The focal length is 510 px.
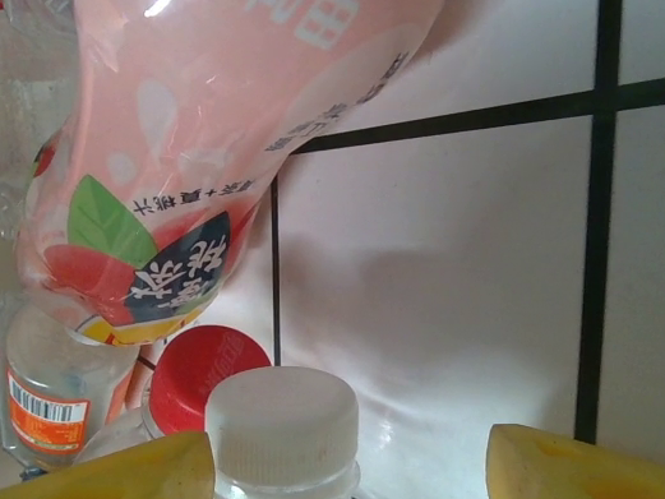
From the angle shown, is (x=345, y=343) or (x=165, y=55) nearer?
(x=165, y=55)

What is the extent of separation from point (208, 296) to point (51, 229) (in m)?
0.05

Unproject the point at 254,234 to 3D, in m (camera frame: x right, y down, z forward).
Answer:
(-0.026, -0.005, 0.171)

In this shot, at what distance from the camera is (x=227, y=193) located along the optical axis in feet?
0.38

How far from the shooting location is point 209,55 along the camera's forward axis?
0.07 meters

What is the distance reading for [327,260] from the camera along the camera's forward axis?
0.464 feet

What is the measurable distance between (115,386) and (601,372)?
220mm

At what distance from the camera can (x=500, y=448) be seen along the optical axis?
0.272 ft

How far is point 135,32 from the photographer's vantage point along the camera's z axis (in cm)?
7.8

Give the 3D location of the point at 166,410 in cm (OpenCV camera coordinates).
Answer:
(-4.0, 3.9, 11.9)

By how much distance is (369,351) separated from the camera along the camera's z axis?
0.13 m

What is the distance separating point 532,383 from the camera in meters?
0.10

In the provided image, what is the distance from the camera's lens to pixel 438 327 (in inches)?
4.39

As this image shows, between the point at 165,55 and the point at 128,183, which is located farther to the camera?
the point at 128,183

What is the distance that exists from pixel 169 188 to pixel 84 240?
0.03 m

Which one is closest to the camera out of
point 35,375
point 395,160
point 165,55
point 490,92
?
point 165,55

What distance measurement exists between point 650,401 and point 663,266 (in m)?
0.02

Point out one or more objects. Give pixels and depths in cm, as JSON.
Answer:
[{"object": "white-capped bottle", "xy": [282, 429], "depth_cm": 9.2}]
